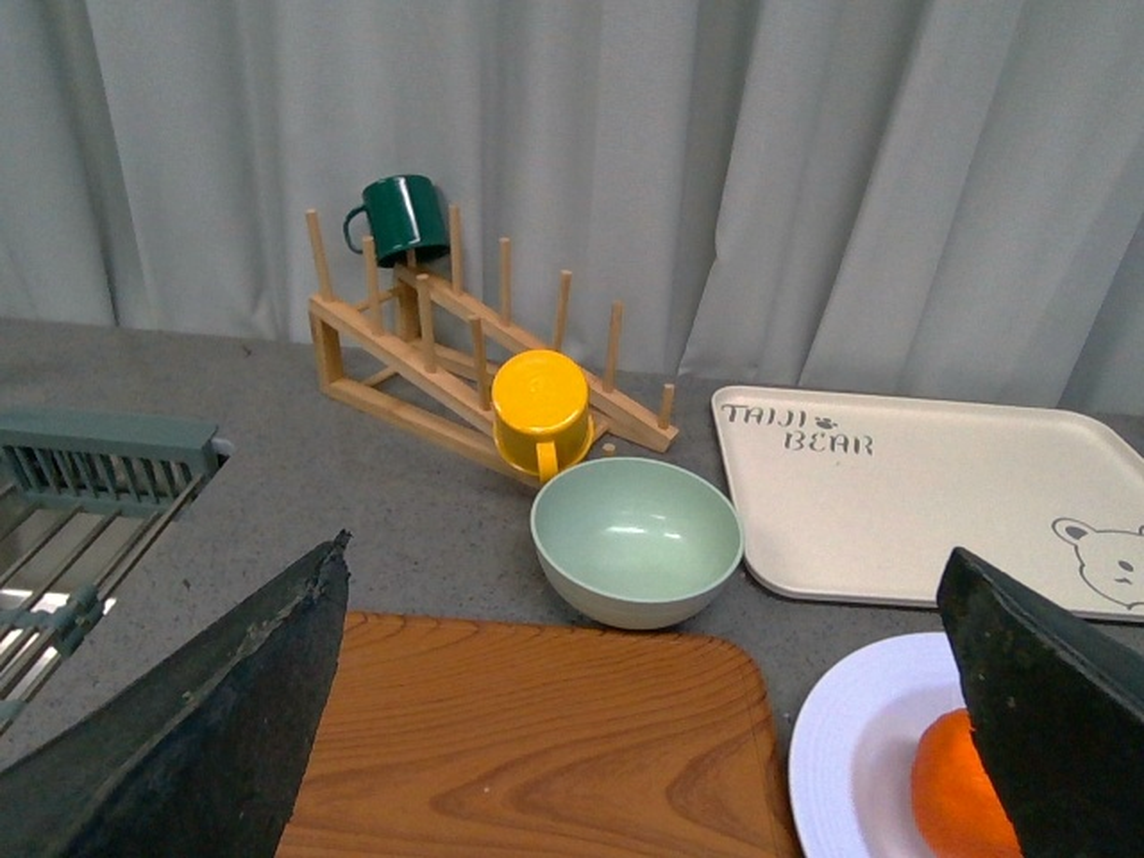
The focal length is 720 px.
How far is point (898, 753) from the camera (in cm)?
38.1
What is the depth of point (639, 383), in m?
0.737
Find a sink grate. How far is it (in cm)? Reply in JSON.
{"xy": [90, 483], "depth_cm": 63.9}
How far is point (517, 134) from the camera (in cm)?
64.0
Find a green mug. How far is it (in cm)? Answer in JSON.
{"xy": [403, 215], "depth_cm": 65.5}
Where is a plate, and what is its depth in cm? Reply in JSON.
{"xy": [858, 751], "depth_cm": 37.3}
